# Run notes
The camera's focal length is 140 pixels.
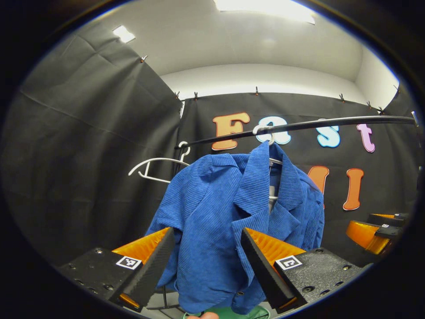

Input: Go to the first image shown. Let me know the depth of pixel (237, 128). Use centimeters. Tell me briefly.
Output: Pixel (237, 128) lies at roughly 95.0 cm from the camera.
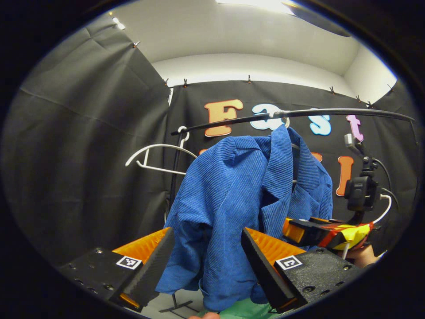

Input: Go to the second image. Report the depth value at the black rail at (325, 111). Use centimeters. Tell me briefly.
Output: The black rail at (325, 111) lies at roughly 22.5 cm from the camera.
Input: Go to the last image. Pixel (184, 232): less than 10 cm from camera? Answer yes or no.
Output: No.
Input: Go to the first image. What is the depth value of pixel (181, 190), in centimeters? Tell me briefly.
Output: Pixel (181, 190) has a depth from the camera of 28.0 cm.
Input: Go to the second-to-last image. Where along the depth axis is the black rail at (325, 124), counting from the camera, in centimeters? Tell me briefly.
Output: The estimated depth of the black rail at (325, 124) from the camera is 20.9 cm.
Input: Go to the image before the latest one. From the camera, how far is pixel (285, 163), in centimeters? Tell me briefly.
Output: Looking through the camera, pixel (285, 163) is about 28.8 cm away.
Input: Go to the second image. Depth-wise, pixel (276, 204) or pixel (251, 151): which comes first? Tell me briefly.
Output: In the depth comparison of pixel (276, 204) and pixel (251, 151), the closer one is pixel (276, 204).
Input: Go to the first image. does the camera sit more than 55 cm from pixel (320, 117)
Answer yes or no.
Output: Yes.
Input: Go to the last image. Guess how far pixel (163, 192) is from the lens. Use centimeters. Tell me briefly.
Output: From the lens, pixel (163, 192) is about 93.8 cm away.
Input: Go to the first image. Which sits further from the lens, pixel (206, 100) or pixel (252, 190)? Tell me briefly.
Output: Between pixel (252, 190) and pixel (206, 100), the object deeper in the scene is pixel (206, 100).
